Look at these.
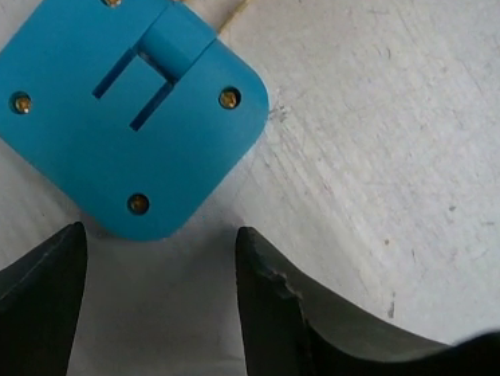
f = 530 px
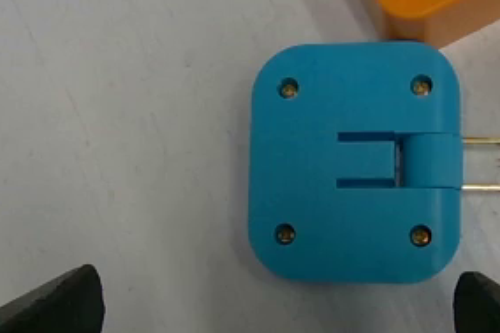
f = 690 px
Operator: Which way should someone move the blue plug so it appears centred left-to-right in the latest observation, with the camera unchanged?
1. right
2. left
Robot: 2.
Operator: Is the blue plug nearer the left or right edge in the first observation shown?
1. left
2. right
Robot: 1.
